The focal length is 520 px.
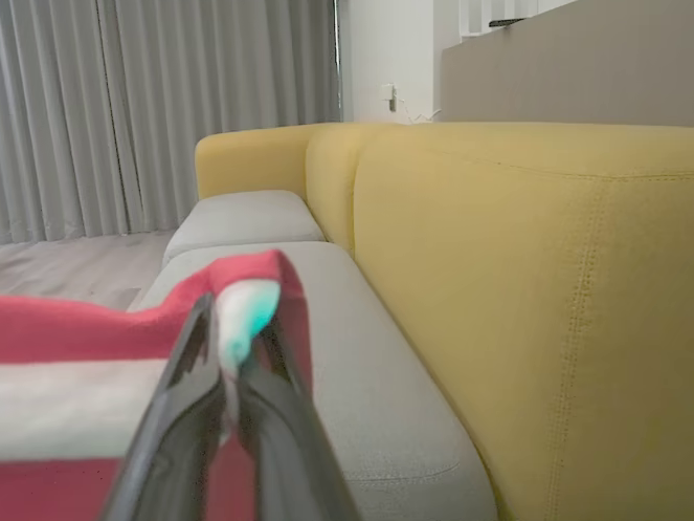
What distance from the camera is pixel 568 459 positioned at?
0.588 meters

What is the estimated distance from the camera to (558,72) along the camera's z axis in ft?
3.647

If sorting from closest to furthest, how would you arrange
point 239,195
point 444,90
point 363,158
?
point 363,158
point 444,90
point 239,195

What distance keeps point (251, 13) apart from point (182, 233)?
2.074m

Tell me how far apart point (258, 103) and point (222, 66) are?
0.337 m

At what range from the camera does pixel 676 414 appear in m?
0.566

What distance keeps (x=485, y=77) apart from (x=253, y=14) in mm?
2404

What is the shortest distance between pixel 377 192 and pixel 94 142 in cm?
278.6

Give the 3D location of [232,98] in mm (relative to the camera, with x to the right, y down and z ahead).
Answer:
(-763, -1102, 3432)

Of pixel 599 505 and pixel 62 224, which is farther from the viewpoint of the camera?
pixel 62 224

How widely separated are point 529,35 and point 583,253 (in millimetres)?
834

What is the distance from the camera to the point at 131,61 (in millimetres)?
3245

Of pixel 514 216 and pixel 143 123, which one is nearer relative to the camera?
pixel 514 216

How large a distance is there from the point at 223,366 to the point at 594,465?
59.8 centimetres

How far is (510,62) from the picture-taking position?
130.3 centimetres

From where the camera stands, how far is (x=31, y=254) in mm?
2997

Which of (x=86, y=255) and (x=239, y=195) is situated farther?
(x=86, y=255)

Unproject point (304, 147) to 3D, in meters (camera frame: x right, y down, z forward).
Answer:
(-0.224, -0.587, 2.705)

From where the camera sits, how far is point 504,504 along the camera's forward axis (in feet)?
2.151

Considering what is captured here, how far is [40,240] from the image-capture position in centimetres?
335.9

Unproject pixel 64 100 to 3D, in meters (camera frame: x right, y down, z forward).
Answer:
(-1.902, -1.106, 3.209)

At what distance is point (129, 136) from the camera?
131.92 inches

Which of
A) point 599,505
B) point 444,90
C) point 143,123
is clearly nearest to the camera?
point 599,505
